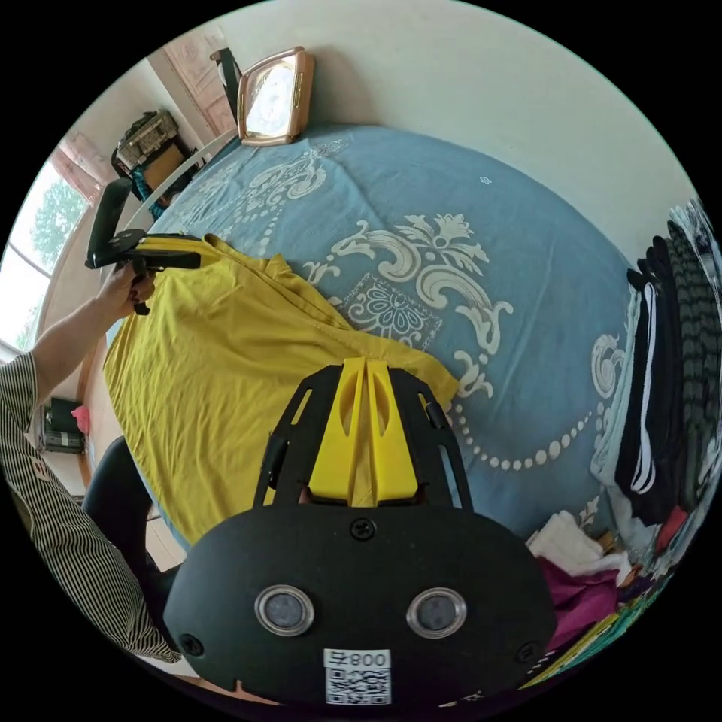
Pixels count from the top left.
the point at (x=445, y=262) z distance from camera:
23.9 cm
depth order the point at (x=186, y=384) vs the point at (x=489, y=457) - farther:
the point at (x=186, y=384)
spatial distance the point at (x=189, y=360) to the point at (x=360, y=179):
42.7 cm
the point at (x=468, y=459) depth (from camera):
19.0 cm
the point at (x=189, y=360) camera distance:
26.1 cm
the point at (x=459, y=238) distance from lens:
24.3 cm
